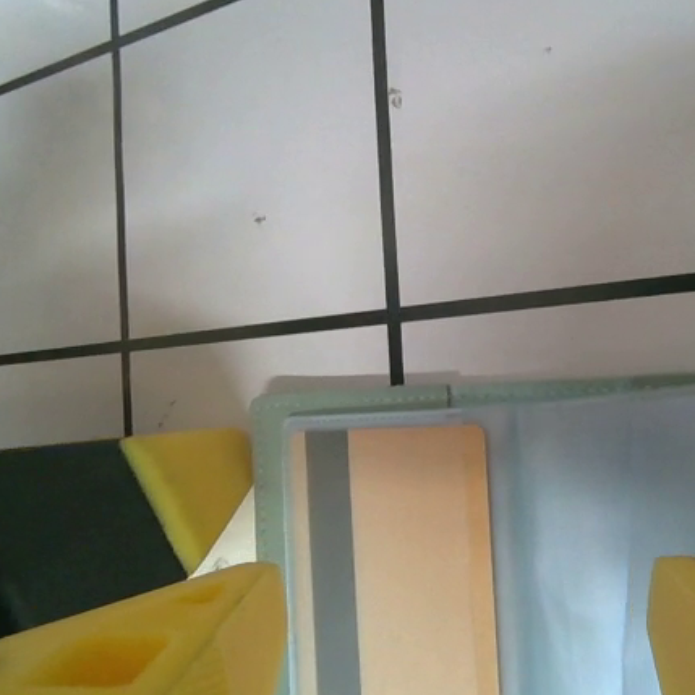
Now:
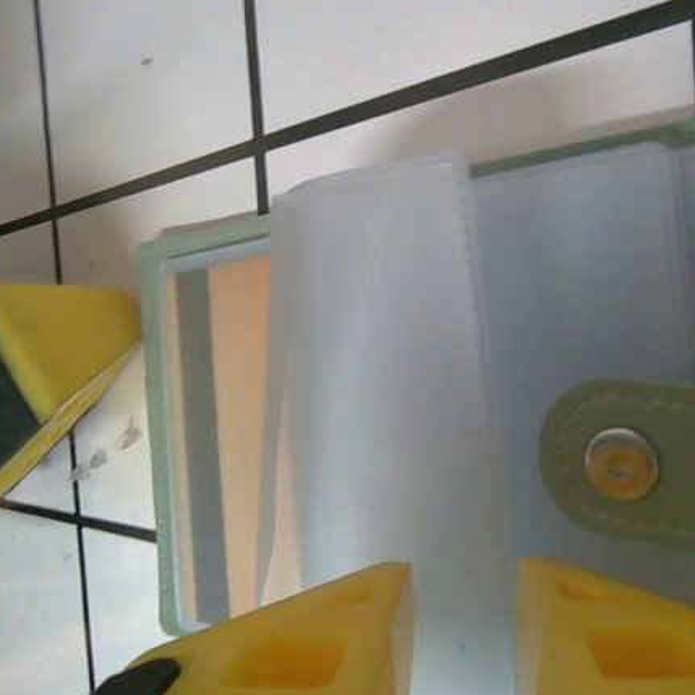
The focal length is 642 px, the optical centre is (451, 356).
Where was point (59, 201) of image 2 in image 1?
[133, 335]
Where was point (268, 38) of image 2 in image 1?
[407, 220]
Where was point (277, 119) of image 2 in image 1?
[416, 295]
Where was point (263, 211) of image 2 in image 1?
[398, 379]
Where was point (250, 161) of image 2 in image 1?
[382, 328]
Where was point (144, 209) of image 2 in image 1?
[248, 355]
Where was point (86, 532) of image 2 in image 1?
hidden
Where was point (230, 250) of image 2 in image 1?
[370, 415]
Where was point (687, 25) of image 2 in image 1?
out of view
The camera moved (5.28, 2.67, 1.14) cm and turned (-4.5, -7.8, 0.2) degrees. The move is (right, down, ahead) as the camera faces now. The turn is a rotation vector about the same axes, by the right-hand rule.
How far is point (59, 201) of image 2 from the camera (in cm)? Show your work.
Match in image 1: (133, 335)
Lens distortion: small
Corrected for the turn = (133, 335) rotated by (4.5, 7.8, -0.2) degrees = (234, 288)
Disparity in x = 234 − 59 = 175 px
Pixels from centre = 234 − 451 = -217 px
Depth = (focal length × move right − pixels from centre × move ahead) / disparity = (642 × 5.28 − (-217) × 1.14) / 175 = (3389.76 − (-247.38)) / 175 = 3637.14 / 175 = 20.8 cm
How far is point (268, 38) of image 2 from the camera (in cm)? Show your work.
Match in image 1: (407, 220)
Lens distortion: small
Corrected for the turn = (407, 220) rotated by (4.5, 7.8, -0.2) degrees = (494, 166)
Disparity in x = 494 − 268 = 226 px
Pixels from centre = 494 − 451 = 43 px
Depth = (focal length × move right − pixels from centre × move ahead) / disparity = (642 × 5.28 − 43 × 1.14) / 226 = (3389.76 − 49.02) / 226 = 3340.74 / 226 = 14.8 cm
